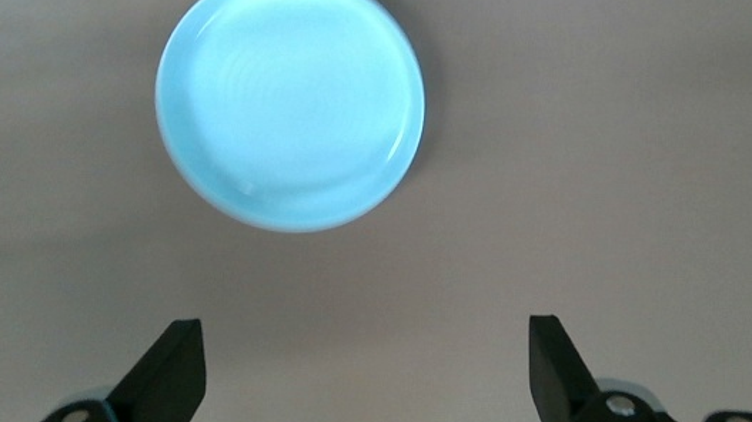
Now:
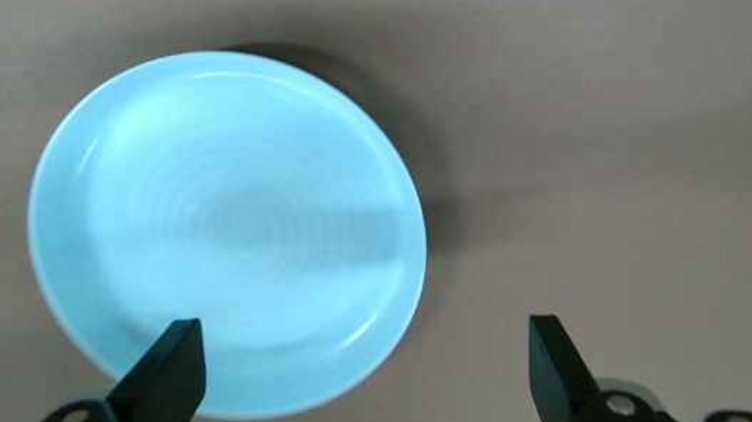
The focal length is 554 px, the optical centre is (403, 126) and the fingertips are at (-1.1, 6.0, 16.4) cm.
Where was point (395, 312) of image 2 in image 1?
[396, 163]
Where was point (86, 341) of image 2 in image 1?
[186, 163]
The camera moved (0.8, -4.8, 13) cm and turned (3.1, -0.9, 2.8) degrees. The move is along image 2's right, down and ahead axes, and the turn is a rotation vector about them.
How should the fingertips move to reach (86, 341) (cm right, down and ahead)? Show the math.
Match in image 1: (186, 163)
Lens distortion: small
With the camera's turn undone = (186, 163) rotated by (-3.1, 0.9, -2.8) degrees = (198, 203)
Disparity in y = 203 - 341 = -138 px
Pixels from centre = 203 - 126 = 77 px
Depth = (focal length × move down - pixels from centre × move ahead) / disparity = (554 × (-4.8) - 77 × 13) / (-138) = (-2659.2 - 1001) / (-138) = -3660.2 / (-138) = 26.5 cm
Right of the camera ≈ -15.3 cm
Down from the camera ≈ 10.4 cm
Offset = (right, down, depth) - fingertips = (-15.3, 10.4, 26.5) - (-1.1, 6.0, 16.4) = (-14.2, 4.4, 10.1) cm
Between the fingers? no
